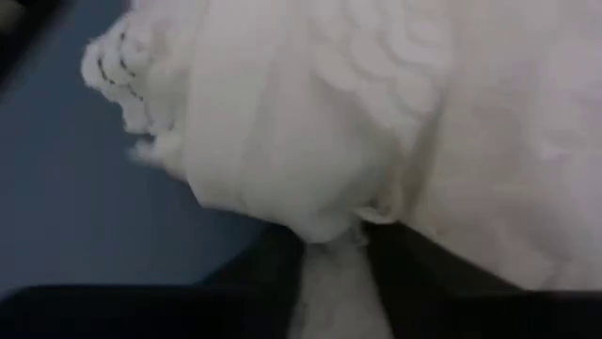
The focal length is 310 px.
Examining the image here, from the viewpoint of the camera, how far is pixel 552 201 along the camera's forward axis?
0.320 feet

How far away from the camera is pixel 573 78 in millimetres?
104

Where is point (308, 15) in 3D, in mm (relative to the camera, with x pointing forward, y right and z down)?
(89, 2, -46)

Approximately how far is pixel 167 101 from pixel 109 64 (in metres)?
0.02

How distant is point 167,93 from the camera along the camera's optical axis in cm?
9.1

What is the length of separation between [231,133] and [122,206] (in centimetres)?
5.4

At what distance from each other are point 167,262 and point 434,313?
8.5cm

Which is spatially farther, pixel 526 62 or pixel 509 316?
pixel 526 62

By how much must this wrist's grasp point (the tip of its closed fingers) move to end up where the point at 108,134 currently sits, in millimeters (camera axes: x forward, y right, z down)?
(4, -83, -32)

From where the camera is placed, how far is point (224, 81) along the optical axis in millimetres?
87

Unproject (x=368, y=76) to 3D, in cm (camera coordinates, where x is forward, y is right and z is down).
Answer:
(8.8, 1.9, -2.7)

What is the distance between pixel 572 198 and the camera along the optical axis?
9.8 centimetres

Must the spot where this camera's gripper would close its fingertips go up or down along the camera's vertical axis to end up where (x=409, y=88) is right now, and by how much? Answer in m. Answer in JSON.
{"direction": "up", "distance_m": 0.043}

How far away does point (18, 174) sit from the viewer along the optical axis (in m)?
0.11

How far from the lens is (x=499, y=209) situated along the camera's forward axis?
0.10 metres

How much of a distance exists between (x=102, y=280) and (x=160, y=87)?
0.07 m

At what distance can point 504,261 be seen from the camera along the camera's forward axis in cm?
9.8

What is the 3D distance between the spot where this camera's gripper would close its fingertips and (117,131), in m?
0.09

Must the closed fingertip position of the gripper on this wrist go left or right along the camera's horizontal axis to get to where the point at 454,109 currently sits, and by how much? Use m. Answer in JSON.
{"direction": "right", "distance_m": 0.040}

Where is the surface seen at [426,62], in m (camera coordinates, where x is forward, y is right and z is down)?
(0.094, 0.038, -0.033)

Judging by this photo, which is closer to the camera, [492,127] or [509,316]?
[509,316]

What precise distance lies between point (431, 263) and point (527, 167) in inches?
2.33

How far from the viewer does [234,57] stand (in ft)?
0.28

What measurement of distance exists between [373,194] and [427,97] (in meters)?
0.03

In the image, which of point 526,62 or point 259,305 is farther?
point 526,62
